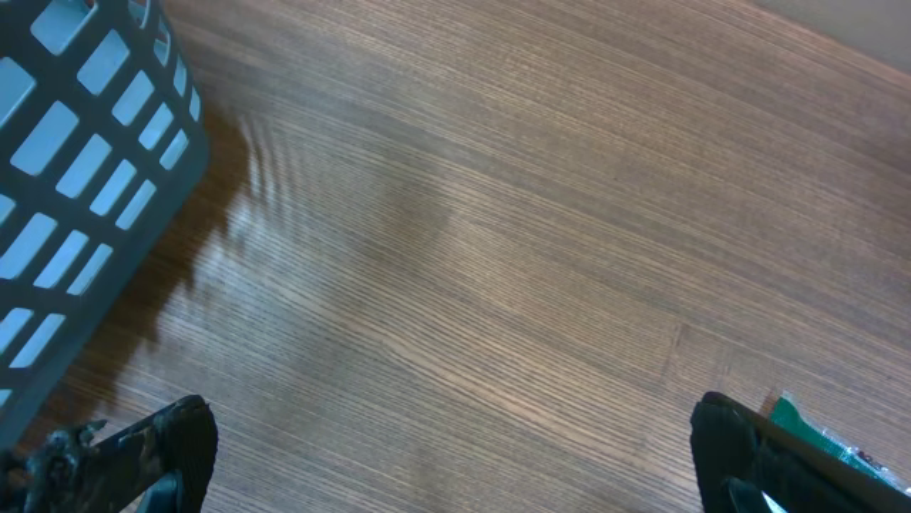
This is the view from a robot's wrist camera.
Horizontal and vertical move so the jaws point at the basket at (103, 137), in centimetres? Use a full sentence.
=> Relative to where the gripper currently aims, the basket lies 14.3 cm to the left and 3.4 cm up.
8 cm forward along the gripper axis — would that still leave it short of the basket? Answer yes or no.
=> yes
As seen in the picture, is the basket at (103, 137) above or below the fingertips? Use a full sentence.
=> In the picture, the basket at (103, 137) is above the fingertips.
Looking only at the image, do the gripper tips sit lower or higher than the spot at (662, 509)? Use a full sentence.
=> The gripper tips are higher in the image.
